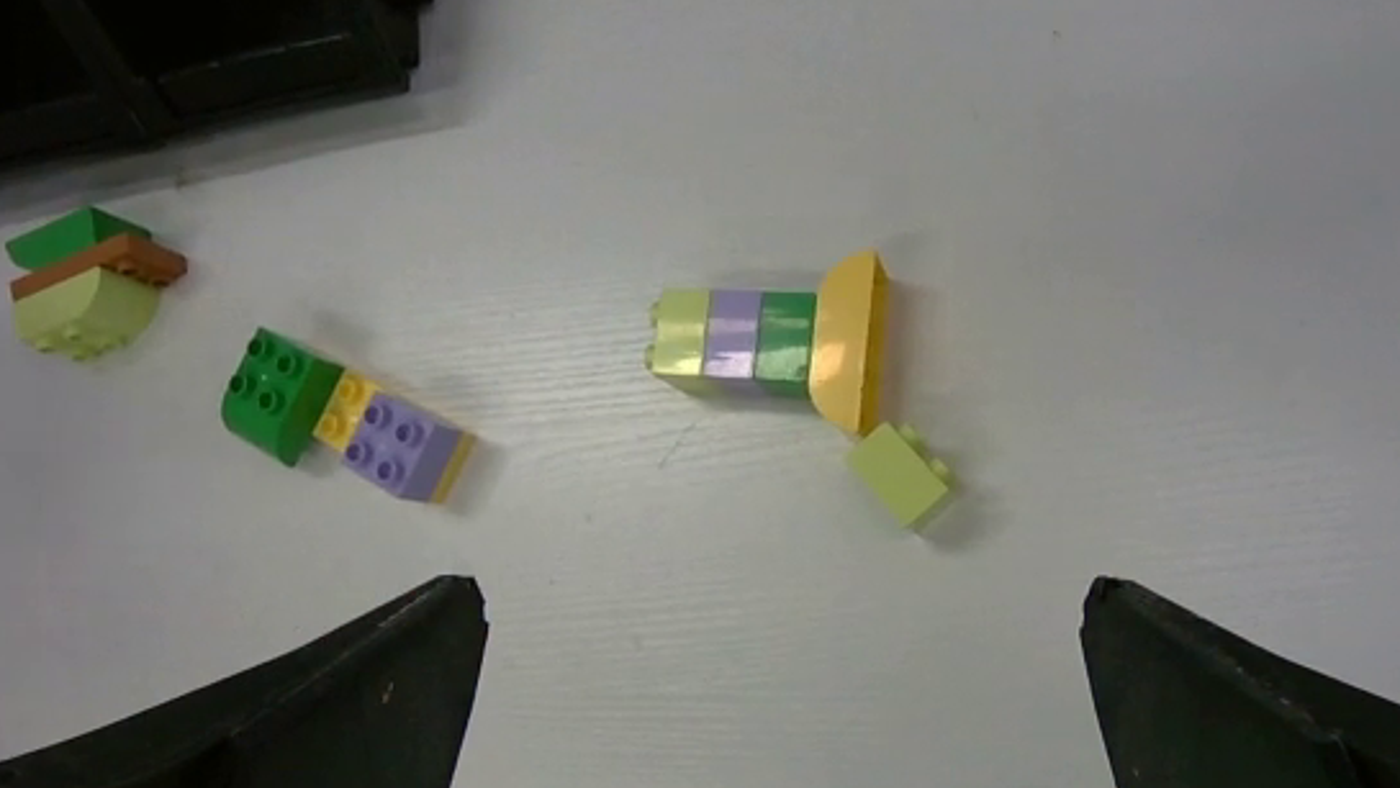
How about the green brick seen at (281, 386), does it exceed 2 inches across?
no

